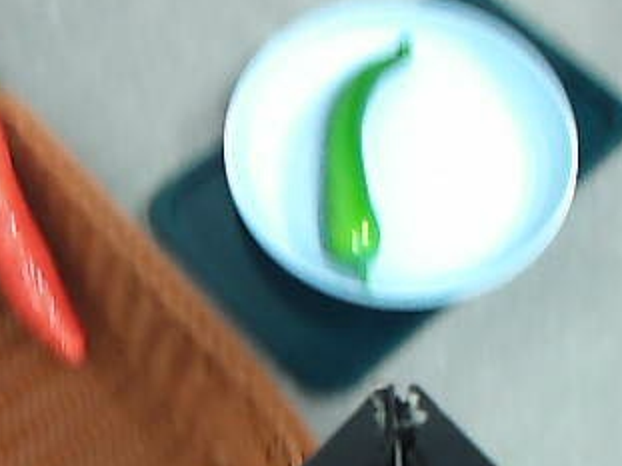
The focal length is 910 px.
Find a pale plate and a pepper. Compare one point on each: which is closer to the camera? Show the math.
Pale plate: pixel (471, 151), depth ≈ 55.1 cm
Pepper: pixel (351, 227), depth ≈ 49.6 cm
Compare the depths: 49.6 < 55.1
Closer to the camera: pepper
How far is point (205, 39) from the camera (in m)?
0.589
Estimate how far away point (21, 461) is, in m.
0.439
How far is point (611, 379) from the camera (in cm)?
48.5
